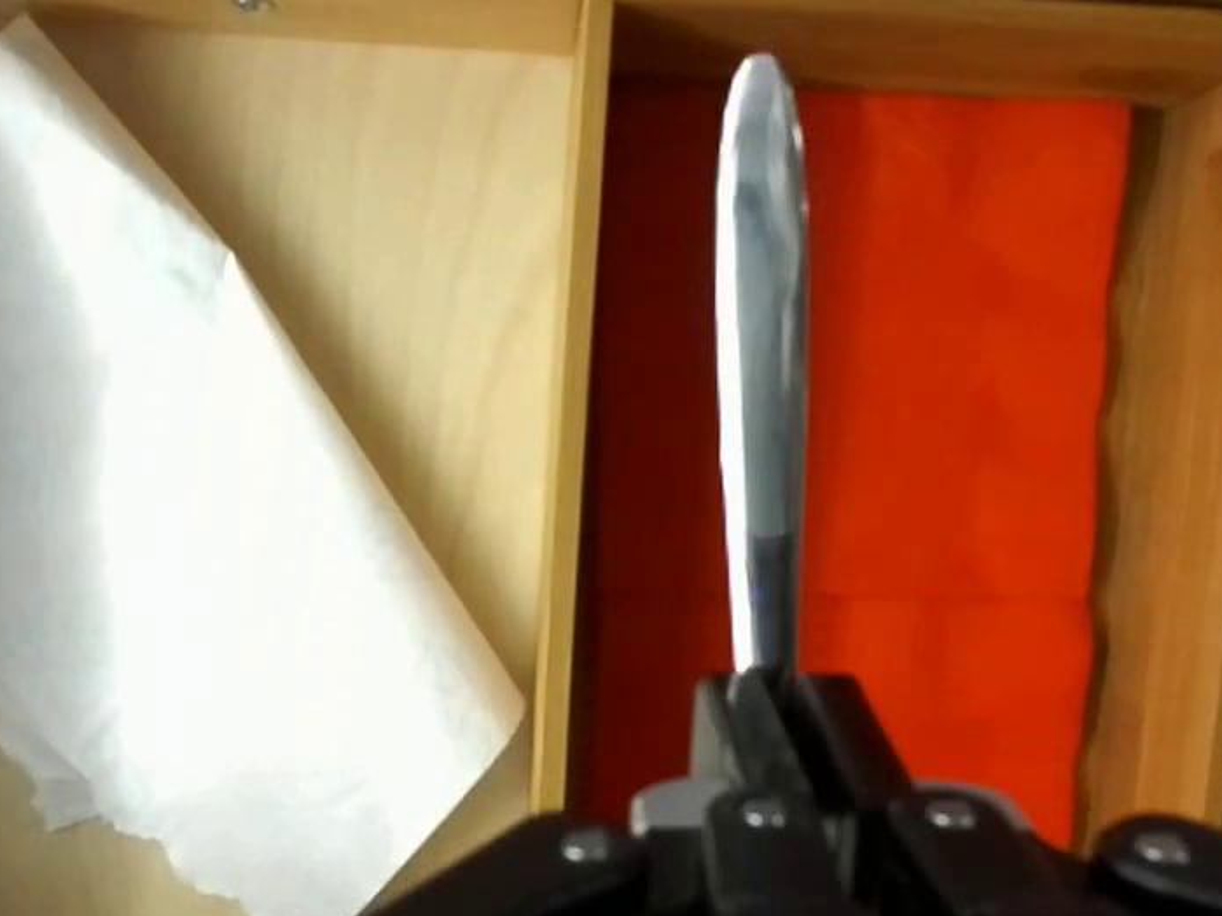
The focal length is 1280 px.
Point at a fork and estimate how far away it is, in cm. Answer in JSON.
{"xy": [761, 331], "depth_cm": 16.8}
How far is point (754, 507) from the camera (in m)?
0.17
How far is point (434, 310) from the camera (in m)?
0.33
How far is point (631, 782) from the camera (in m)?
0.34
